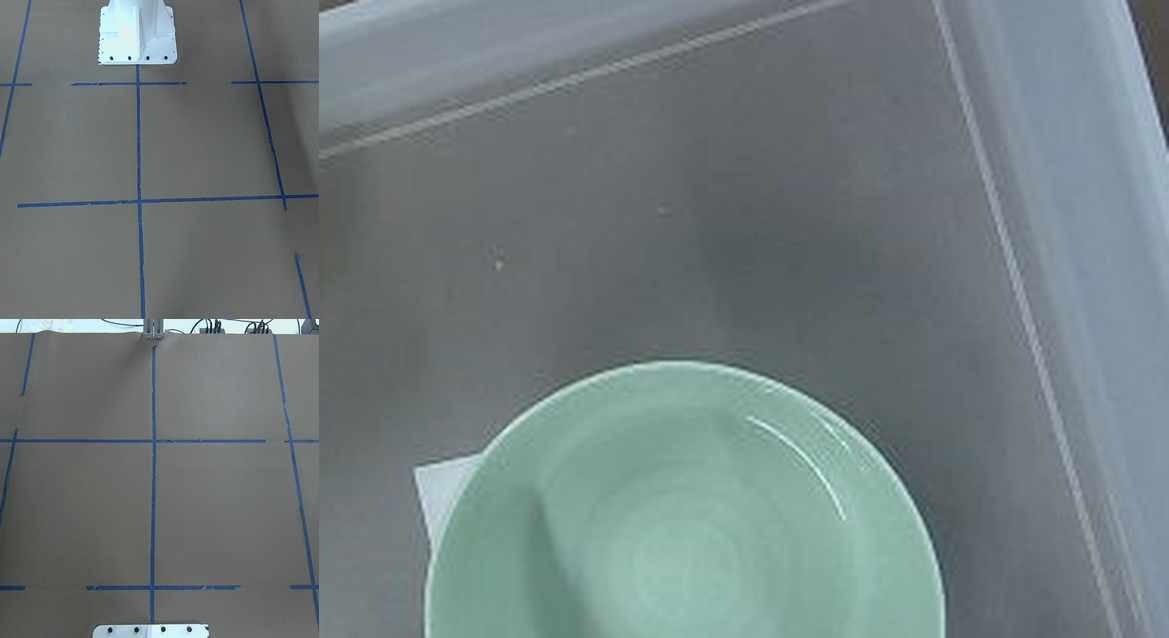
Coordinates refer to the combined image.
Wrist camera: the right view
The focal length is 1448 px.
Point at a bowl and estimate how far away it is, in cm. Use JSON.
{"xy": [687, 621], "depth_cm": 37.5}
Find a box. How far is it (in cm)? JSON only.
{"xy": [1136, 287], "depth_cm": 29.9}
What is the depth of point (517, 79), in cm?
37.8
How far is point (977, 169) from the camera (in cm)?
36.8
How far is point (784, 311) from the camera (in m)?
0.374
